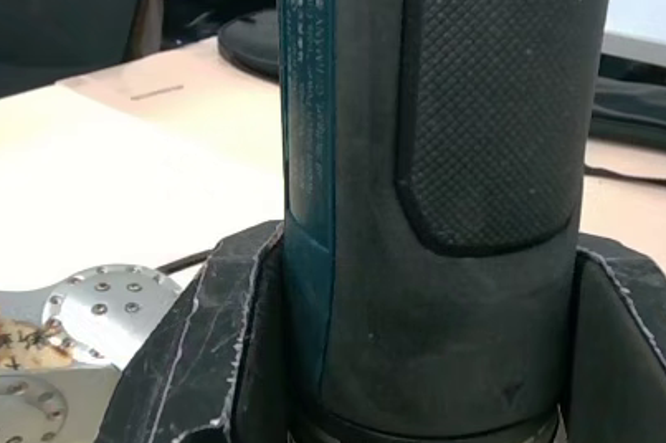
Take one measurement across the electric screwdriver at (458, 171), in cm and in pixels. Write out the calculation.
Real size ~ 3.2 cm
Endpoints: (286, 171), (580, 171)
Size in the image = 580 - 286 = 294 px
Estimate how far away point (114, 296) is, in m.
0.23
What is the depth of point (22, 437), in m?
0.22
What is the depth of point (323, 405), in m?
0.08
